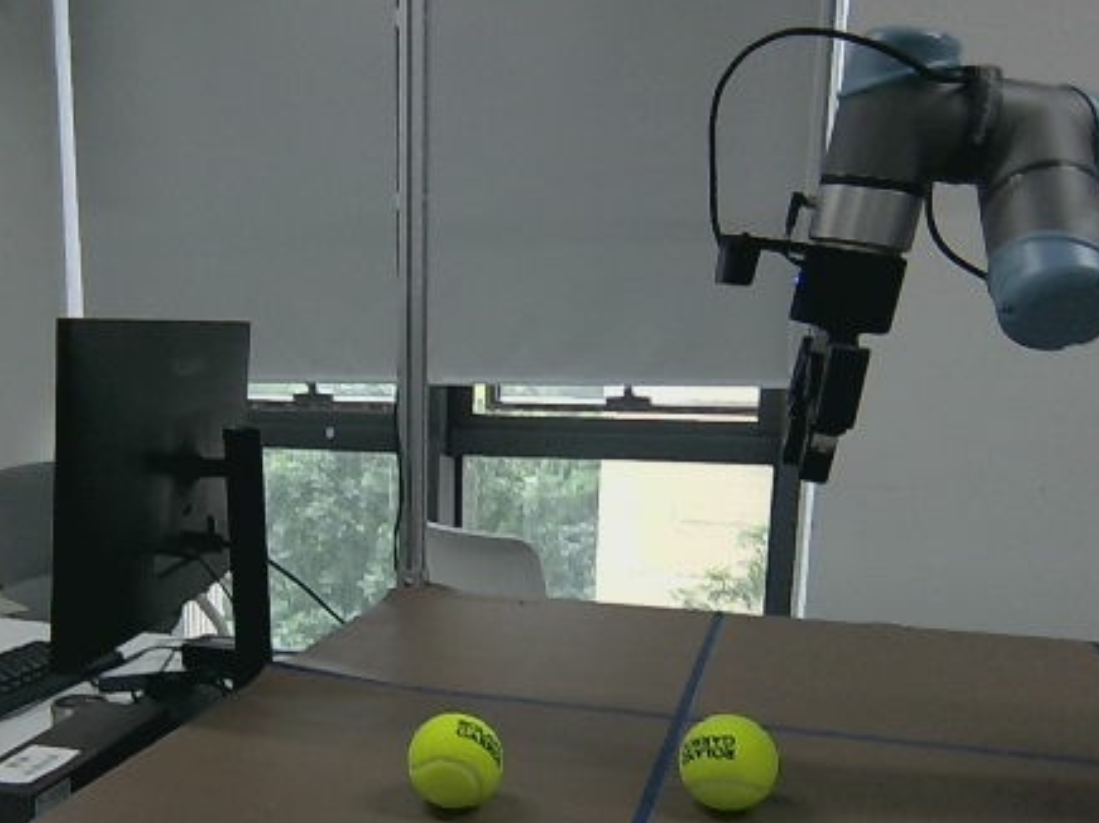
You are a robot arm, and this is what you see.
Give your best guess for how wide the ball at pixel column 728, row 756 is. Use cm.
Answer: 6.8
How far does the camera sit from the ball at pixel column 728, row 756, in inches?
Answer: 32.1
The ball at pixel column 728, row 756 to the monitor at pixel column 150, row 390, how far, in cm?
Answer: 65.9
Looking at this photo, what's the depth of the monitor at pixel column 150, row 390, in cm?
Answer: 114.9
